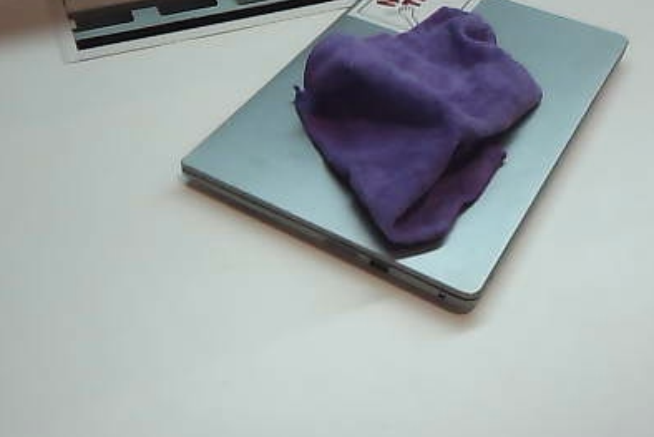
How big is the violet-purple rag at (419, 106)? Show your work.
True span: about 14.0 cm
Edge pixels: (365, 38), (484, 189)
Span in the image = sqrt((484 - 365)^2 + (189 - 38)^2) = 192 px
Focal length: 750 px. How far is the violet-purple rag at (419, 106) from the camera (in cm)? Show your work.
Depth = focal length * true span / span in the image = 750 * 14.0 / 192 = 54.7 cm
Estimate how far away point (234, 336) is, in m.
0.453
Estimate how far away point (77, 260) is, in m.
0.494
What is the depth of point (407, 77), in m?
0.498
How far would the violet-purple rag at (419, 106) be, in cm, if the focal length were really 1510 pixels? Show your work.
Depth = focal length * true span / span in the image = 1510 * 14.0 / 192 = 110.1 cm
